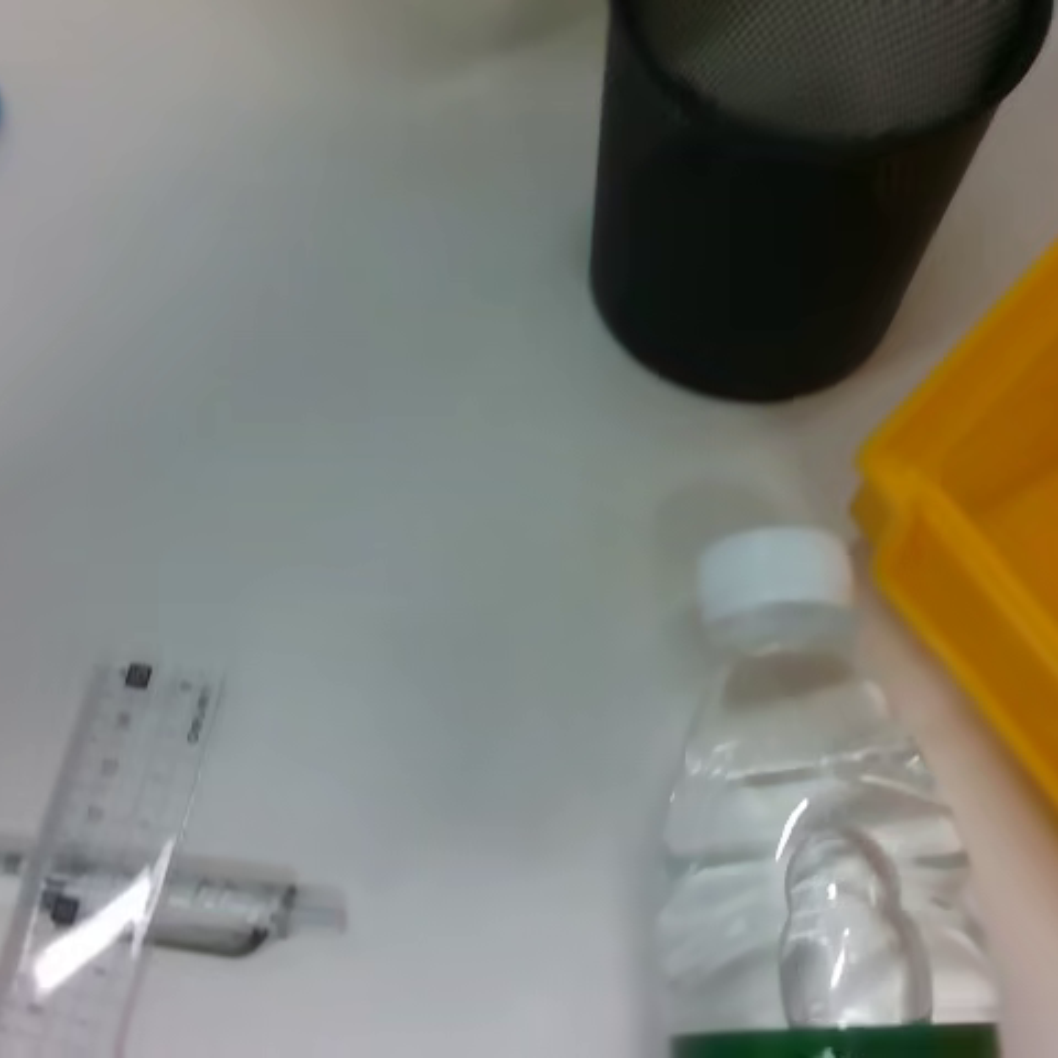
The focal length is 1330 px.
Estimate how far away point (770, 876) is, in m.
0.255
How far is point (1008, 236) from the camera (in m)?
0.348
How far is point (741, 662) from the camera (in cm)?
27.4
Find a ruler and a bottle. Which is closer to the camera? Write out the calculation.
Ruler: pixel (122, 799), depth ≈ 29.3 cm
Bottle: pixel (816, 920), depth ≈ 24.7 cm
Compare the depths: 24.7 < 29.3
Closer to the camera: bottle
